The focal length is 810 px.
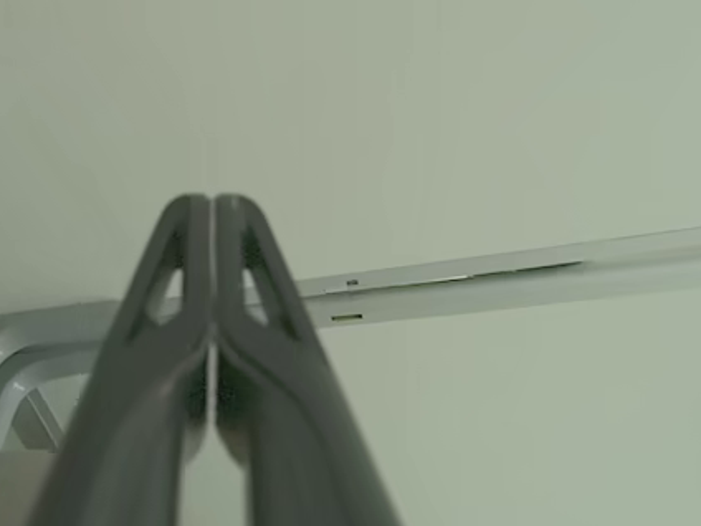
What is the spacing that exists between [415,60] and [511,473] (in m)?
0.616

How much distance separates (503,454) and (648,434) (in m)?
0.166

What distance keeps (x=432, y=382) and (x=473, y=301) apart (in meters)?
0.131

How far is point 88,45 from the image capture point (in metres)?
0.648

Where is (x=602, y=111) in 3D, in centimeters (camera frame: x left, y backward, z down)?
(-21.5, -74.7, -13.3)

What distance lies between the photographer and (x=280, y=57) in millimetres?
680

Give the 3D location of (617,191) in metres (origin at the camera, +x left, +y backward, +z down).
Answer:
(-0.244, -0.812, -0.069)

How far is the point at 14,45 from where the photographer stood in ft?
2.099

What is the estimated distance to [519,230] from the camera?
84.4 cm

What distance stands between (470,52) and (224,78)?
20.6cm

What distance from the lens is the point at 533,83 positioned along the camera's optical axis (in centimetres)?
72.2

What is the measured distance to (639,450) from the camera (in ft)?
3.559

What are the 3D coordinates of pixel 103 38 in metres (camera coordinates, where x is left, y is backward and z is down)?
(0.203, -0.646, -0.187)

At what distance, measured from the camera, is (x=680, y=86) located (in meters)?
0.734

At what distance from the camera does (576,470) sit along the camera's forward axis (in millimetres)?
1107

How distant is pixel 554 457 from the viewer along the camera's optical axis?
3.581 feet

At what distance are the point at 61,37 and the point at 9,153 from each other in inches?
5.50

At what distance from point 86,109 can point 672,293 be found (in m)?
0.608
